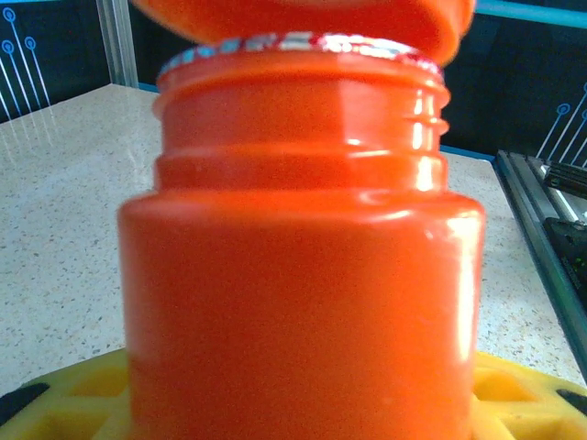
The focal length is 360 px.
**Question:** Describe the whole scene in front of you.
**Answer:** An orange plastic bottle with a threaded neck fills the middle of the view, with an orange cap above its foil-like rim. Yellow gripper fingers show at the bottom on both sides. Behind them is a pale speckled surface, with dark panels bearing blue line-and-circle patterns at the back.

**Question:** Point 206,335 vs point 478,82, which is nearer the lens? Use a full sentence.
**Answer:** Out of point 206,335 and point 478,82, closest to the camera is point 206,335.

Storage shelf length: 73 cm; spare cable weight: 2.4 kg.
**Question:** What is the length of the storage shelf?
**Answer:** 73 cm

**Question:** What's the range from the camera to the orange bottle at 303,275? Use a full sentence.
**Answer:** The estimated depth of the orange bottle at 303,275 from the camera is 0.04 m.

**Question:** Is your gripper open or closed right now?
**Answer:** Open, around the bottle

**Question:** Which sits further from the lens, point 16,338 or point 586,266? Use a full sentence.
**Answer:** Of point 586,266 and point 16,338, the more remote from the camera is point 586,266.

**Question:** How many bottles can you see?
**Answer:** I can see one bottle.

**Question:** Depth difference? point 102,121 vs. point 104,190. Use a full sentence.
**Answer:** The difference in camera distance, point 102,121 minus point 104,190, is 0.15 m.

